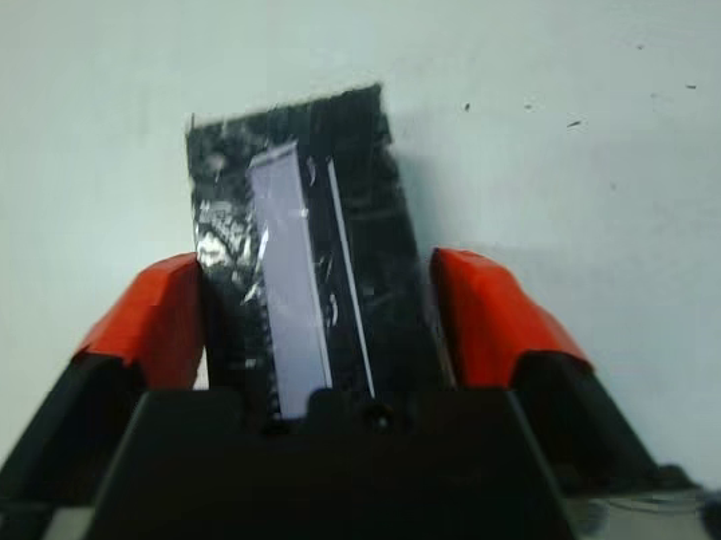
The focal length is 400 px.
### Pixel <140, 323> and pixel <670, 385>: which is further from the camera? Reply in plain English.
Ranking pixel <140, 323> and pixel <670, 385> by depth, the farther comes out as pixel <670, 385>.

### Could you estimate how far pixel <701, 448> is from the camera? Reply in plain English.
Pixel <701, 448> lies at roughly 104 millimetres from the camera.

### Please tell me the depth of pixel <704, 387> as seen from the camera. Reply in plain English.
The range from the camera to pixel <704, 387> is 108 millimetres.

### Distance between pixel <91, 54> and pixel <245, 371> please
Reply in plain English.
Measured in 3D, the distance from pixel <91, 54> to pixel <245, 371> is 159 millimetres.

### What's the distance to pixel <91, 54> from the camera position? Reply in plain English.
Seen from the camera, pixel <91, 54> lies at a depth of 166 millimetres.

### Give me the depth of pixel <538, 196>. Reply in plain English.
The z-distance from the camera to pixel <538, 196> is 129 millimetres.

